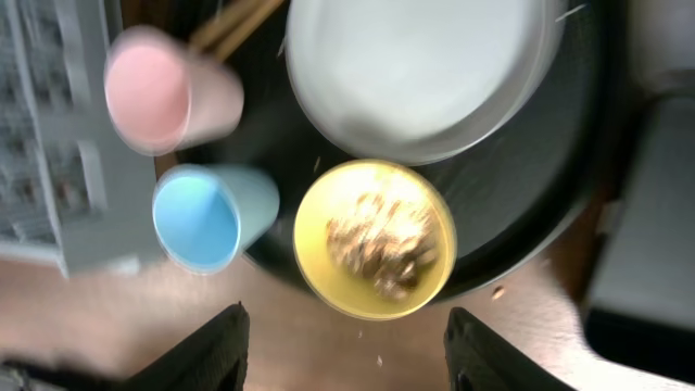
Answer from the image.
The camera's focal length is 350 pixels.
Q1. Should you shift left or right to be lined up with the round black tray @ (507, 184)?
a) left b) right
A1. b

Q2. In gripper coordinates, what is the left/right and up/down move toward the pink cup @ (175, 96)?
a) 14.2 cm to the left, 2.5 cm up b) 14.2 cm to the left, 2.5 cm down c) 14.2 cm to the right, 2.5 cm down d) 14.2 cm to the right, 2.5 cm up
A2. a

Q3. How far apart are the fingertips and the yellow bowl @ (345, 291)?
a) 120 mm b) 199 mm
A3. b

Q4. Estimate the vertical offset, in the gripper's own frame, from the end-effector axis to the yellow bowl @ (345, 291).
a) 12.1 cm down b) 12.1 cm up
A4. a

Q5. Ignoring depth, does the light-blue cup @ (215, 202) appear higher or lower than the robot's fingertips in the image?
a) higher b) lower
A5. a

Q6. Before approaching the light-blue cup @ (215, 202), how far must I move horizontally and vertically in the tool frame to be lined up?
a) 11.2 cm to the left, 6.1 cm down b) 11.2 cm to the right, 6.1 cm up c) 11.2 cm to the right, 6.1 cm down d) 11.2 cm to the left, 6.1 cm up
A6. a

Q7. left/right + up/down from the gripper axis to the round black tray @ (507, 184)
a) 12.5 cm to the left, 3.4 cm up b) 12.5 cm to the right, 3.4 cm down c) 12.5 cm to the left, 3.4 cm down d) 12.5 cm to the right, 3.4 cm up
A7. b

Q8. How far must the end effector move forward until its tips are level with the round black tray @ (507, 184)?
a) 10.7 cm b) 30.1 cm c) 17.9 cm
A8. c

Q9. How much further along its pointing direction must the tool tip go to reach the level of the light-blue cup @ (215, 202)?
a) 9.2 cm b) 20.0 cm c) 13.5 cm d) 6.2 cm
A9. b

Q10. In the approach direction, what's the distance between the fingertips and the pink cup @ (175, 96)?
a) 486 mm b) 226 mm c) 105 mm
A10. b

